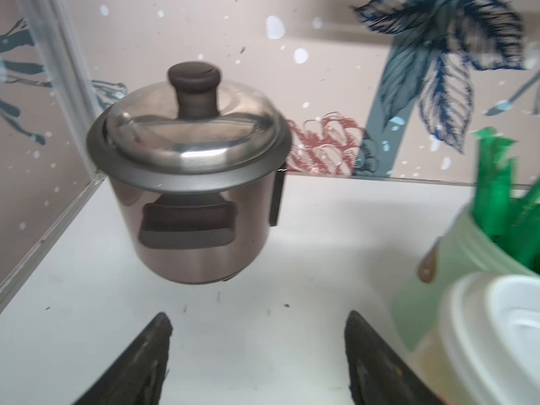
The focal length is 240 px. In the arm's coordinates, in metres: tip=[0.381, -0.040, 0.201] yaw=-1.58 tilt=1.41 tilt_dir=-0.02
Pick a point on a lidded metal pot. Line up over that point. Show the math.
Lidded metal pot: pixel (188, 197)
Going straight down, the gripper lands: below the image
Offset right in the image ≈ -0.053 m
Offset up in the image ≈ 0.108 m
Image right, in the arm's axes = (cos(yaw), sin(yaw)) = (cos(-1.58), sin(-1.58)) = (-0.009, -1.000)
Image up, in the arm's axes = (-sin(yaw), cos(yaw)) = (1.000, -0.009)
Move = offset right · image right + offset up · image up = -0.053 · (-0.009, -1.000) + 0.108 · (1.000, -0.009) = (0.108, 0.052) m
Goal = tip + move = (0.381, -0.040) + (0.108, 0.052) = (0.489, 0.012) m
Distance to move = √(0.108² + 0.052²) = 0.120 m
Lined up already (within 0.02 m)? 0.120 ≥ 0.02, so no
